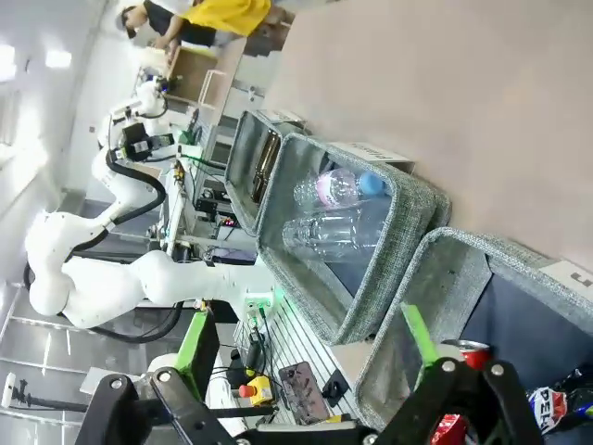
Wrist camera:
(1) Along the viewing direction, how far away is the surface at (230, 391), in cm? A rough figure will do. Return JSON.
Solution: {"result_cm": 96}
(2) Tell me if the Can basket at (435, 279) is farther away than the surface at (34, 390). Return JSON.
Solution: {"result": false}
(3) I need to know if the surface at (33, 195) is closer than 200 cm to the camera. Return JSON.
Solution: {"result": false}
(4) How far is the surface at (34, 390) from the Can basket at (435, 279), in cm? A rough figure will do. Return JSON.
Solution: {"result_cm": 330}
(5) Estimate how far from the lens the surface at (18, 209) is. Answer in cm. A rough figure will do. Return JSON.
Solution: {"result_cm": 278}
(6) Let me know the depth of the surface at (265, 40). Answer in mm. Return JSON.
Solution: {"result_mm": 2222}
